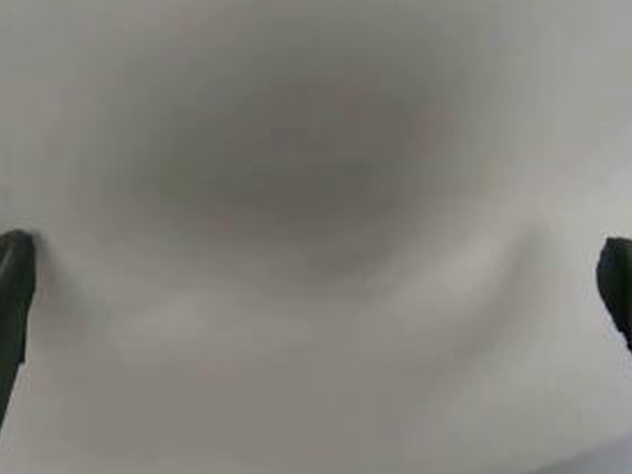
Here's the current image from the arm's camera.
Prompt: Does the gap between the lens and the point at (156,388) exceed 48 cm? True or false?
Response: false

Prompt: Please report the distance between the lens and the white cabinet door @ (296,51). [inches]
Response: About 4.7 in from the camera.

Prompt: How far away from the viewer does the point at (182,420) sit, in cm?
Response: It's about 22.1 cm away.

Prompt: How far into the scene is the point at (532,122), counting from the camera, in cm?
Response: I'd estimate 15.1 cm.

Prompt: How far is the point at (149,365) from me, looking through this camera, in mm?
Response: The depth is 185 mm.

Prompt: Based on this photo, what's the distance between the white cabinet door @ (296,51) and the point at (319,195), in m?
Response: approx 0.037 m

